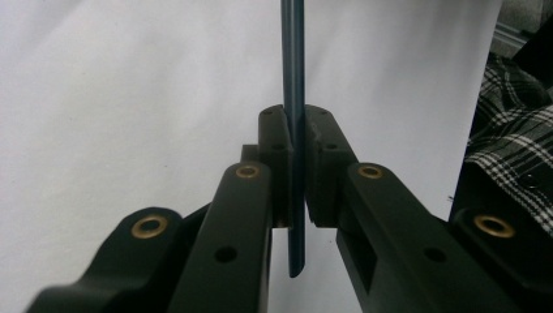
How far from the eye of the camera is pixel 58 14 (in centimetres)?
18.6

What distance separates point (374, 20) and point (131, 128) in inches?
7.27

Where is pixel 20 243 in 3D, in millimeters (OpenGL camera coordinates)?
(-128, -43, -140)

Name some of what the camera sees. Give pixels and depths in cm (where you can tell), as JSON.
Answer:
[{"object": "brush handle", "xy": [292, 78]}, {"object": "plaid sleeve", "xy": [515, 155], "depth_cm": 19.3}]

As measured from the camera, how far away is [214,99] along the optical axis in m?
0.18

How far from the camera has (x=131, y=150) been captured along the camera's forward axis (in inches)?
6.33

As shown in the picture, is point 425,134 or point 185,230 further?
point 425,134

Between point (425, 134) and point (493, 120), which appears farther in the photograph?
point (493, 120)

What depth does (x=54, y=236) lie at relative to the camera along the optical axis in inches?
5.61

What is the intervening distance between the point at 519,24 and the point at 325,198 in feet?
5.23

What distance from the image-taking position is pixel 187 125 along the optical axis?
6.65 inches

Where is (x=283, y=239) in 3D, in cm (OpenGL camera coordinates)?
(0.4, -4.4, -15.2)

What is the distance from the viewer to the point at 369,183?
75 millimetres

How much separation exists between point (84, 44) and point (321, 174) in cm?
18.3

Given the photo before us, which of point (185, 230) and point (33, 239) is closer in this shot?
point (185, 230)

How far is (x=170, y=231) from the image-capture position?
0.06 meters

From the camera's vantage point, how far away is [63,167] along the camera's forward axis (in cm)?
15.4

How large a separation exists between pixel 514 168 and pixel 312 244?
0.15 meters
